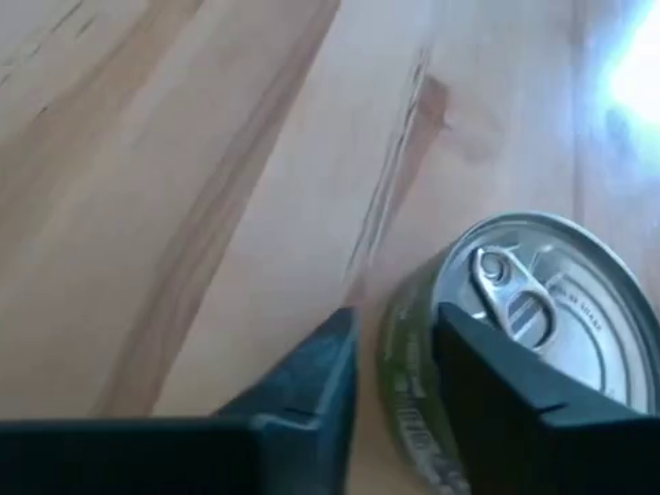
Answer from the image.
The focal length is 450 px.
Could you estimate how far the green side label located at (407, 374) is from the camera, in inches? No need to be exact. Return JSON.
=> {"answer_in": 4}
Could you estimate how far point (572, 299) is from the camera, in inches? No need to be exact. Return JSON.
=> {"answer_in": 5}
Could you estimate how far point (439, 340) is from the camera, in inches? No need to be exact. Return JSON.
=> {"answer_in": 4}
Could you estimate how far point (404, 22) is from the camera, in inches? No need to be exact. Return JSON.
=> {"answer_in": 7}
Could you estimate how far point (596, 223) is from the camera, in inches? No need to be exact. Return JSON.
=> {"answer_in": 7}
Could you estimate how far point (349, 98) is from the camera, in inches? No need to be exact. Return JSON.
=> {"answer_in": 6}
